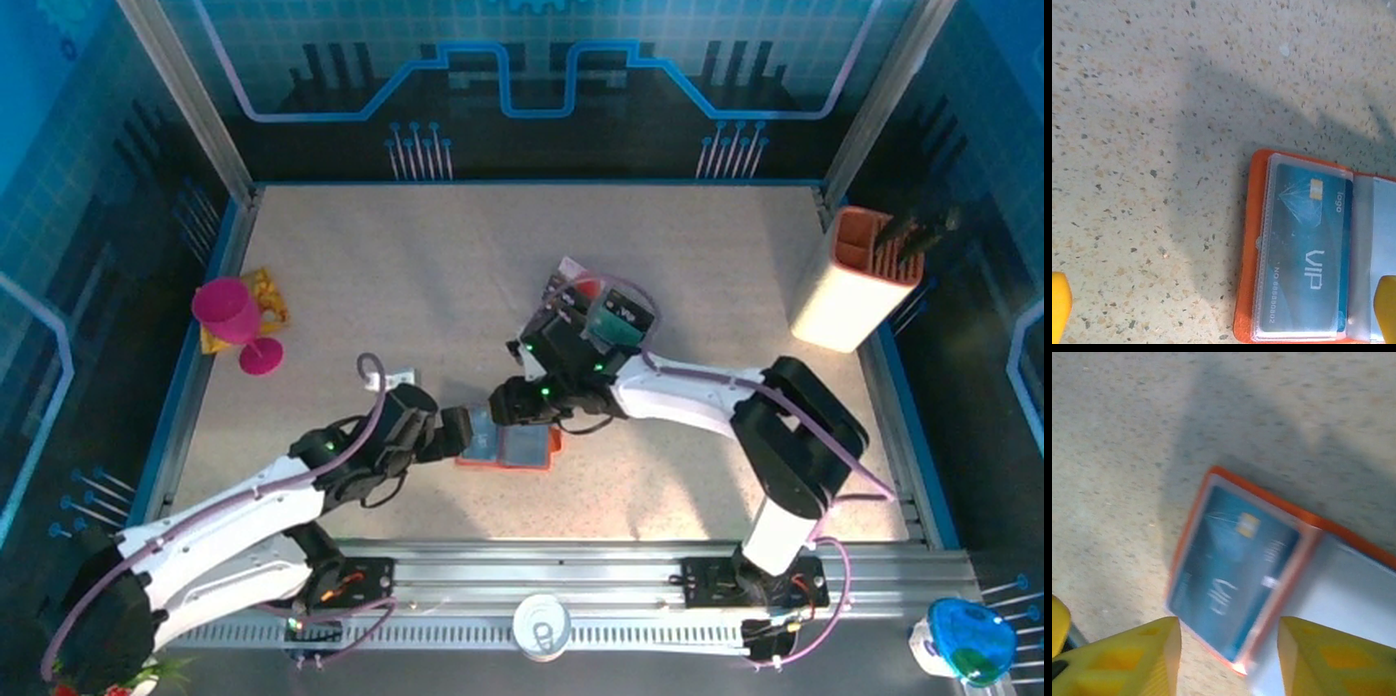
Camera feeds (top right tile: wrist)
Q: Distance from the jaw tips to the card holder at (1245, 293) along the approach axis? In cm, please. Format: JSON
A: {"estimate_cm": 4.4}
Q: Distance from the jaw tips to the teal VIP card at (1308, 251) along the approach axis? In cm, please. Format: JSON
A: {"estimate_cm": 6.3}
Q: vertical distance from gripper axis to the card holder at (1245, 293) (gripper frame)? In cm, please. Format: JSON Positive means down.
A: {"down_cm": 4.9}
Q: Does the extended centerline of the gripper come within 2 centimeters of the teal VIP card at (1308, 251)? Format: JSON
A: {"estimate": false}
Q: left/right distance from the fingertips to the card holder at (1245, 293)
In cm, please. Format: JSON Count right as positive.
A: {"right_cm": 1.2}
